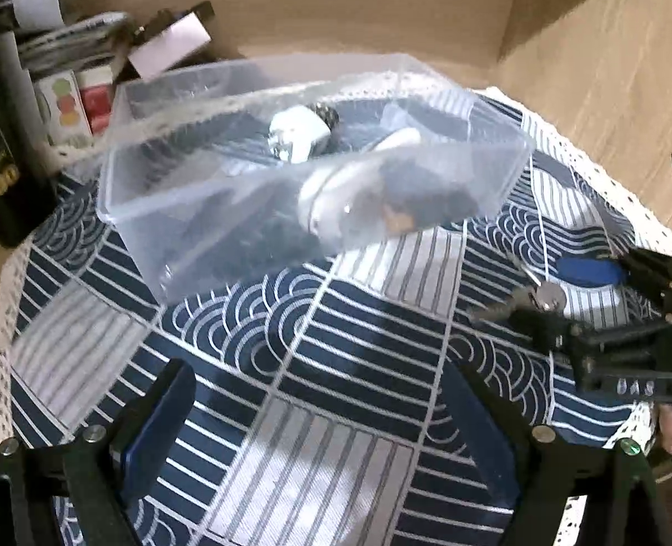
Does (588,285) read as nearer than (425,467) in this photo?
No

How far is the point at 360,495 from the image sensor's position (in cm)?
12.2

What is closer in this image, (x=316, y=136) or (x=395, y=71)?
(x=316, y=136)

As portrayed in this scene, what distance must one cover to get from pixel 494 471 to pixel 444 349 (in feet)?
0.35

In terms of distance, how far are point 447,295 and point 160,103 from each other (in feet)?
0.83

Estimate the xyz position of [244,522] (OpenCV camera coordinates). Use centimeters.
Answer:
(-3.6, 10.2, 10.8)

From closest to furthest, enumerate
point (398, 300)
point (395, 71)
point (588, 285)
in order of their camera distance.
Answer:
point (398, 300) → point (588, 285) → point (395, 71)

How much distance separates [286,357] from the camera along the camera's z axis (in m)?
0.16

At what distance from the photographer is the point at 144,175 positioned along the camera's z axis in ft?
0.73

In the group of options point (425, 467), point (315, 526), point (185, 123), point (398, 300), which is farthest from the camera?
point (185, 123)

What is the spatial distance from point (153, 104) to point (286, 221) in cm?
17.1

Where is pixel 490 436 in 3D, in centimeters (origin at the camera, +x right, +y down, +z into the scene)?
(4.0, 4.2, 7.5)

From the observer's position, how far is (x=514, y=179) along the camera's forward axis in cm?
21.7

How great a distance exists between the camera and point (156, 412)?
77 millimetres

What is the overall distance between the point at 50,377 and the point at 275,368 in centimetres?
12.3

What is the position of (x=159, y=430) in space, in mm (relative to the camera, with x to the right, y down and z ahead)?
(-47, 43, 76)

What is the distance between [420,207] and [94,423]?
21.3 cm

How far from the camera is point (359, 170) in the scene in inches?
5.93

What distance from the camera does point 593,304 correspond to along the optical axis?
20.3 centimetres

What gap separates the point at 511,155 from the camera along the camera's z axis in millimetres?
193

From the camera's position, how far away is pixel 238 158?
251mm

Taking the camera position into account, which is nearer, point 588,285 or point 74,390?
point 74,390

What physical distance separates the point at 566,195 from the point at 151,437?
14.64 inches
